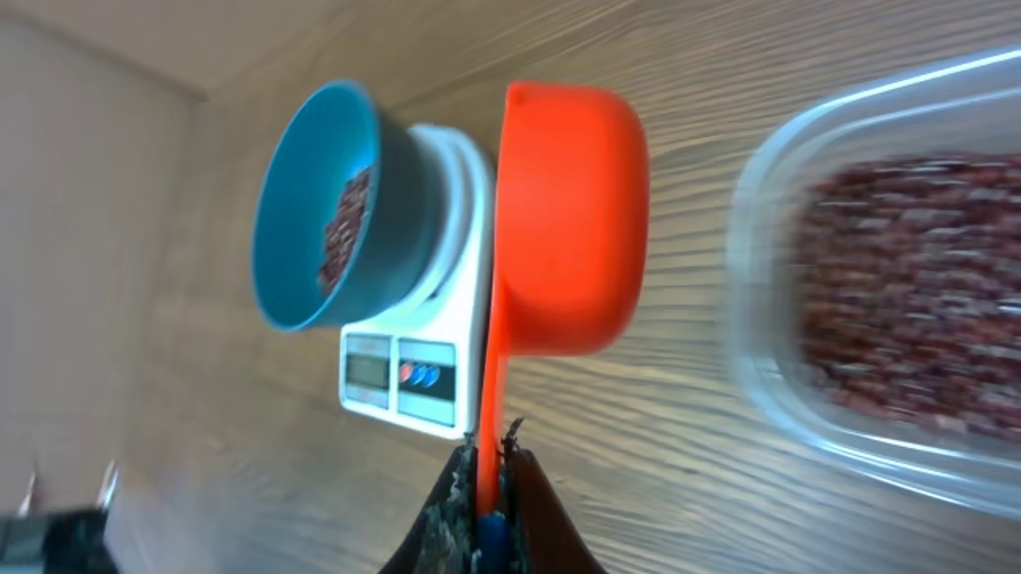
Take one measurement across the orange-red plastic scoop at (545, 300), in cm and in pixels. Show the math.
Actual size ≈ 2.8 cm
Edges: (491, 297), (633, 307)
Apparent size = sqrt((633 - 491)^2 + (307 - 297)^2) = 142 px
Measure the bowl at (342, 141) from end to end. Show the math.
Actual size ≈ 13.2 cm
Edges: (321, 326), (375, 108)
Apparent size = sqrt((375 - 321)^2 + (326 - 108)^2) = 225 px
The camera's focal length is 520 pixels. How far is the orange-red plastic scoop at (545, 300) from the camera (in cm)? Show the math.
Depth = focal length * actual size / apparent size = 520 * 2.8 / 142 = 10.3 cm
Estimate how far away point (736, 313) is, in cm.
17.1
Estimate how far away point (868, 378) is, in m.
0.177
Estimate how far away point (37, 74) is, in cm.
81.8
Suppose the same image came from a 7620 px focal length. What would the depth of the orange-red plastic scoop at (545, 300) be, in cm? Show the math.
Depth = focal length * actual size / apparent size = 7620 * 2.8 / 142 = 150.3 cm
